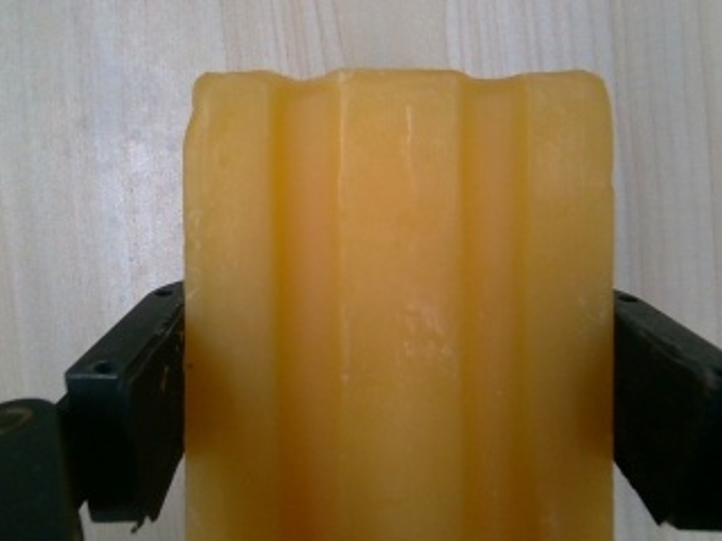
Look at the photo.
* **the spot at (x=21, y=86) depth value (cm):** 16.0
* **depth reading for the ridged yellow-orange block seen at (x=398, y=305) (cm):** 7.4
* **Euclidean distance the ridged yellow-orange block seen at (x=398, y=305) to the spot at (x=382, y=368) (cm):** 1.0
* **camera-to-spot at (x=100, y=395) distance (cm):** 6.3
